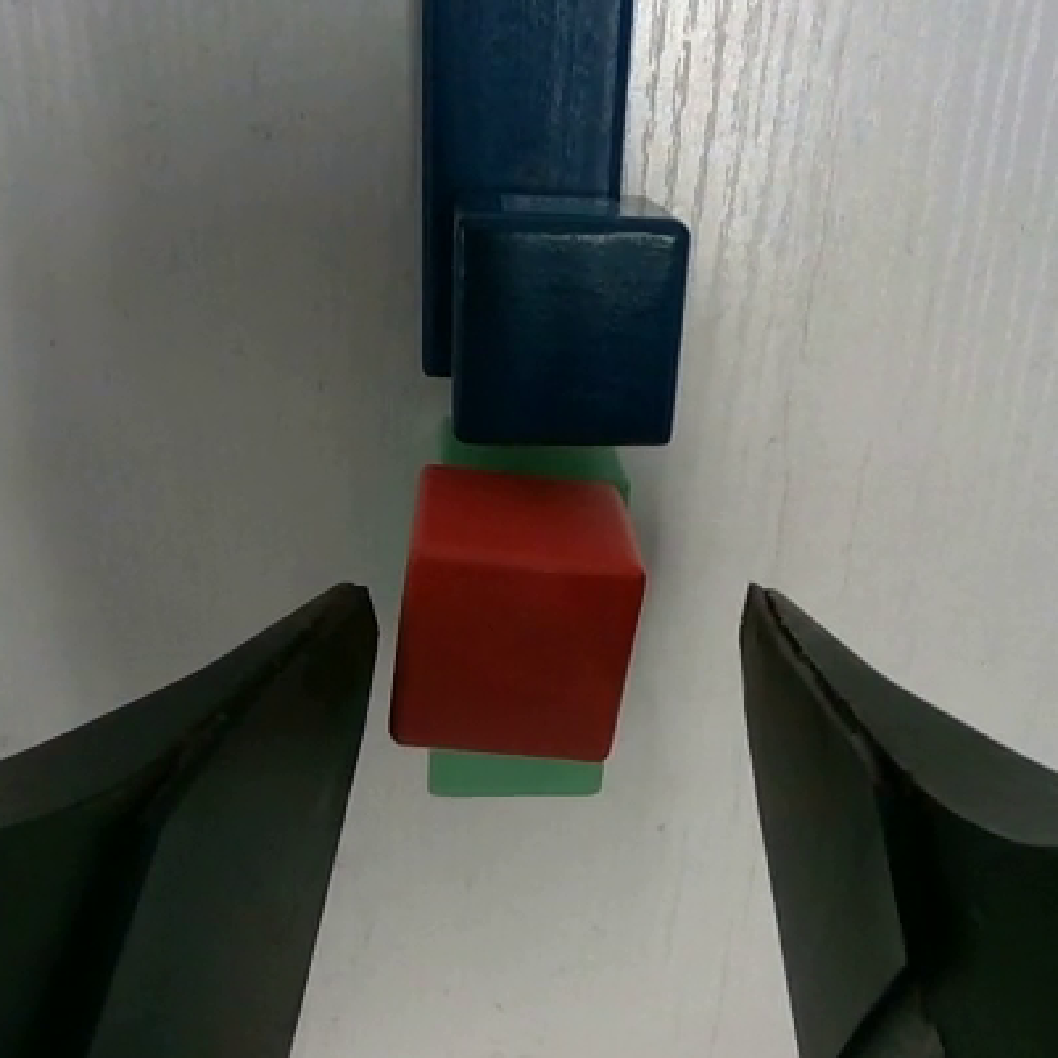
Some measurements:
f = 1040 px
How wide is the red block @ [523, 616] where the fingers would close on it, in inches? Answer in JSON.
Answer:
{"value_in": 1.2}
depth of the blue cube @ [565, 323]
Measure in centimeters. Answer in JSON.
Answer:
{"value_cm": 13.2}
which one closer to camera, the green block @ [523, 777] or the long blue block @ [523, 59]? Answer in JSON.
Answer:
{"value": "long blue block"}
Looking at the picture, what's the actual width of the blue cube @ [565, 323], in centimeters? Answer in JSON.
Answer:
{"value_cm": 2.9}
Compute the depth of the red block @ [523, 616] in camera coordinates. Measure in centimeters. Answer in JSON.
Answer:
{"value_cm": 12.9}
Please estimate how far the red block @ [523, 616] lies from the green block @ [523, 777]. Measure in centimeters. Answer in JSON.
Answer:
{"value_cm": 5.6}
